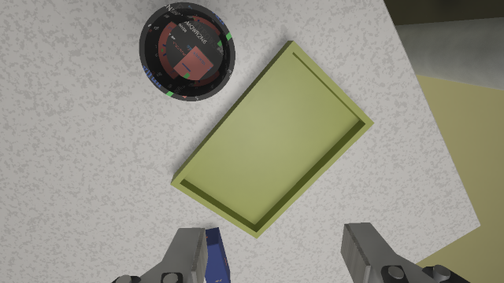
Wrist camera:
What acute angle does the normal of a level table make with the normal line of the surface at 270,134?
0 deg
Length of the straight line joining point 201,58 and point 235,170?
5.2 inches
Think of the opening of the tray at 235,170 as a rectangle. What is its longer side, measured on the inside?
7.3 inches
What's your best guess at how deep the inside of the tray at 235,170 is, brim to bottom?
0.6 inches
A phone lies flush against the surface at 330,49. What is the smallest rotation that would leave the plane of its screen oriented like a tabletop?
0 deg
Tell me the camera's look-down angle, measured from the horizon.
68 deg
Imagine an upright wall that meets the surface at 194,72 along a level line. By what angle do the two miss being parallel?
90 deg
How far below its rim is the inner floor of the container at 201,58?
2.3 inches
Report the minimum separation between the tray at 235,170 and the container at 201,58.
1.2 inches
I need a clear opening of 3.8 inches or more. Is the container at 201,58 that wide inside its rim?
no
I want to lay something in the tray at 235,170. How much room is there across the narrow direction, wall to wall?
4.6 inches
